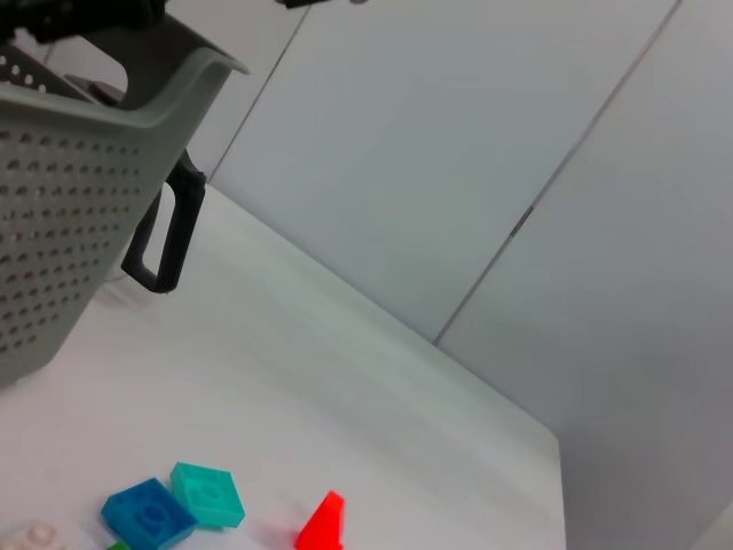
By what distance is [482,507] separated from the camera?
0.55 meters

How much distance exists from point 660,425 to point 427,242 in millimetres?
360

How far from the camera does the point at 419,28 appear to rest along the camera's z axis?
89.8cm

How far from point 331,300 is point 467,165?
9.95 inches

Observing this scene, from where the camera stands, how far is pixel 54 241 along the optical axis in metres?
0.29

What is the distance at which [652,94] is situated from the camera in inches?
32.66

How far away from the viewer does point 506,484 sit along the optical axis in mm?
631

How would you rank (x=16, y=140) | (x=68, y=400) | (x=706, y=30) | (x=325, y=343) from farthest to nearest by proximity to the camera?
(x=706, y=30) → (x=325, y=343) → (x=68, y=400) → (x=16, y=140)

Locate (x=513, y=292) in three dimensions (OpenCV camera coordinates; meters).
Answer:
(0.196, 0.016, 0.887)

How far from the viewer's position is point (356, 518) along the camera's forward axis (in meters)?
0.43

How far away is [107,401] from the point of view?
38.5cm

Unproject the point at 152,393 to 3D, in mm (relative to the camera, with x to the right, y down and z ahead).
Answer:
(-123, 68, 419)

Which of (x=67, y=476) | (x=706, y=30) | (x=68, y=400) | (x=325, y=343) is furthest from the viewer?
(x=706, y=30)

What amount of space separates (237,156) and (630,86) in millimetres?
515

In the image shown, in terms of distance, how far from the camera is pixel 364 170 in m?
0.93

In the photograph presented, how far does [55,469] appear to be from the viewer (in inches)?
12.51

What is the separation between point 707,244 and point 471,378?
1.041 ft

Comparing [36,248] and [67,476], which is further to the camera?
[67,476]

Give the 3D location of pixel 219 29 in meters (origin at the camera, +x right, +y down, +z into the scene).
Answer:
(-0.192, -0.345, 0.965)

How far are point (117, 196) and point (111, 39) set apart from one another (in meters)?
0.12

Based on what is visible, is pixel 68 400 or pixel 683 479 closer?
pixel 68 400

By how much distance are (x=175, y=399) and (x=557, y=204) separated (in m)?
0.59

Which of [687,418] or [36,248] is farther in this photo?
[687,418]
